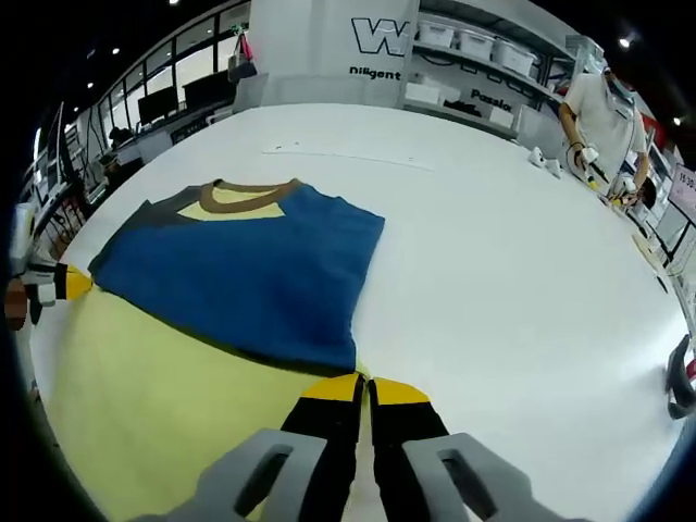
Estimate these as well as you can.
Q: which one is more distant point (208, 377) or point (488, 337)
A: Point (488, 337) is further.
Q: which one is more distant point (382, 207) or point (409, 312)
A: Point (382, 207) is further.
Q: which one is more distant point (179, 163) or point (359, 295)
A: Point (179, 163) is further.
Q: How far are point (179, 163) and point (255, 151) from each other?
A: Looks like 0.197 meters.
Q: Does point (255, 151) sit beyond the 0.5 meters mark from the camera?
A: No
